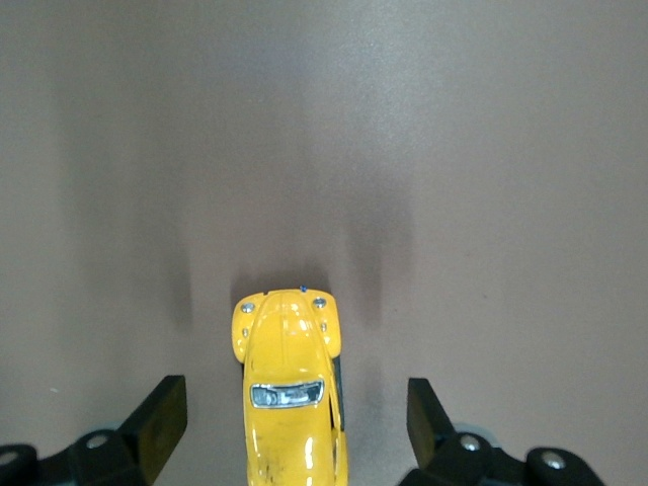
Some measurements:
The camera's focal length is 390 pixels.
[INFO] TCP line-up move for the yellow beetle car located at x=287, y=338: Left by 0.5 centimeters, then up by 2.1 centimeters.
